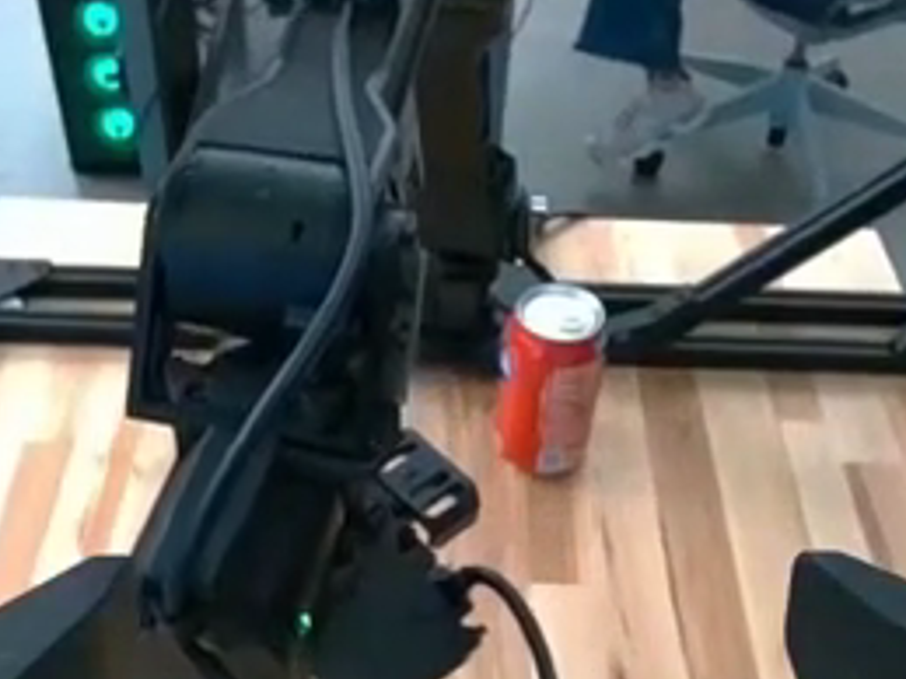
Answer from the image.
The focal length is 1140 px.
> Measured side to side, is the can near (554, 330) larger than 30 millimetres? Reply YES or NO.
YES
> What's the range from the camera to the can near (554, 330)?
695 millimetres
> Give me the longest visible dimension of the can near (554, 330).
129 millimetres
